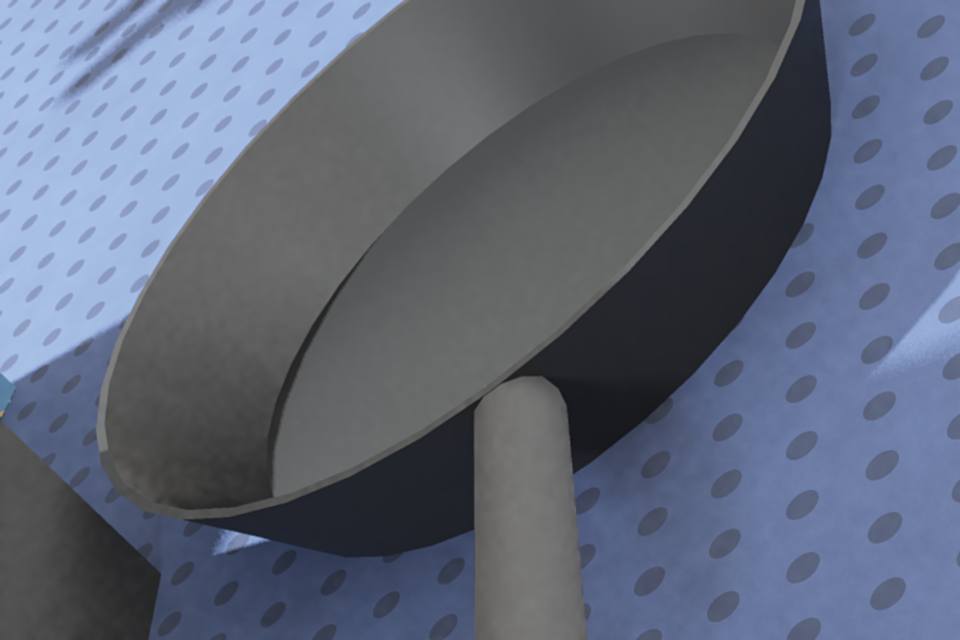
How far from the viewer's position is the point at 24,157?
1.133 metres

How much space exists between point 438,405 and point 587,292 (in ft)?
0.165

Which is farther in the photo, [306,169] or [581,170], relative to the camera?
[306,169]

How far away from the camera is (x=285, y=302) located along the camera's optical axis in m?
0.835

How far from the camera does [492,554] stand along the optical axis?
560 millimetres

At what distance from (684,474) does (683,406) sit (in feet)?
0.086

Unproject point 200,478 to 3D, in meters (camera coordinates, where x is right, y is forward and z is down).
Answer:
(-0.076, 0.764, 0.043)

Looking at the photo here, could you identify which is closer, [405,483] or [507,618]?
[507,618]

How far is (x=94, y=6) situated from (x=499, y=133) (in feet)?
1.375

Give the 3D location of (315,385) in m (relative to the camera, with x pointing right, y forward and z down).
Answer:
(-0.047, 0.804, 0.019)

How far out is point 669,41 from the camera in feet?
2.669

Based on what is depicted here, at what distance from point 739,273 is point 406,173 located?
196 mm

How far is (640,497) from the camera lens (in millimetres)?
659

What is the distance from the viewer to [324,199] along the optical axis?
2.785ft

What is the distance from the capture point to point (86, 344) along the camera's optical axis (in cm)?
94.9

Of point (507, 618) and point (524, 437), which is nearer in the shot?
point (507, 618)

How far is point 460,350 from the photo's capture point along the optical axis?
761 mm
